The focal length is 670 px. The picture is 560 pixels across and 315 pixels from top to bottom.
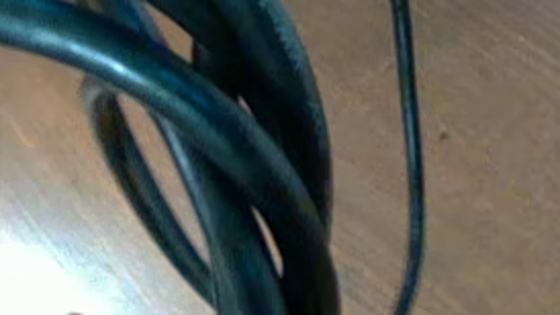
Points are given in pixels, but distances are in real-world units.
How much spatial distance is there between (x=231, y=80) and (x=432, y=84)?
0.374 meters

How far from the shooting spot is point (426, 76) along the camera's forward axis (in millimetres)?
443

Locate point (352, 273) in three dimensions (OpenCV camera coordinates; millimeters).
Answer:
(44, 71, 406)

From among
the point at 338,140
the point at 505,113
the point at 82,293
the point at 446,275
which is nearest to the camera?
the point at 446,275

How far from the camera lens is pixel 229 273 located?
8.1 centimetres

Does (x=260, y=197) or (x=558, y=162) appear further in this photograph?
(x=558, y=162)

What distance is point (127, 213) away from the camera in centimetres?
49.1

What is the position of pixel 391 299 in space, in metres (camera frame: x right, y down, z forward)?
(0.066, 0.084, 0.389)

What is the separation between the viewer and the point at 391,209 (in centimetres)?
41.3

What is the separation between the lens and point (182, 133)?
0.076 m

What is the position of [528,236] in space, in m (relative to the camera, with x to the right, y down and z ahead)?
(0.140, 0.045, 0.375)

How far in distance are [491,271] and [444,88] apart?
0.124 m

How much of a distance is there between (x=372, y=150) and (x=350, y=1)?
0.401ft

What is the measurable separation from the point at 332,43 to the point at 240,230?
1.359 ft

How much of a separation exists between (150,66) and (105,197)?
0.451 metres

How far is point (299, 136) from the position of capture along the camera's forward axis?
0.275 ft

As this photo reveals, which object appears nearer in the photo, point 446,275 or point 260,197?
point 260,197

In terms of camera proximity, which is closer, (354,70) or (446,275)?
(446,275)

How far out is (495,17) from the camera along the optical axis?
1.449 ft

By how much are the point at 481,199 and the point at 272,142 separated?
338 millimetres

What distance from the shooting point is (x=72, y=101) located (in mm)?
562

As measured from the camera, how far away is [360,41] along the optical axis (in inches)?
18.67

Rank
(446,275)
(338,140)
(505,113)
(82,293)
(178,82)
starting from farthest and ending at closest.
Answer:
(82,293) → (338,140) → (505,113) → (446,275) → (178,82)
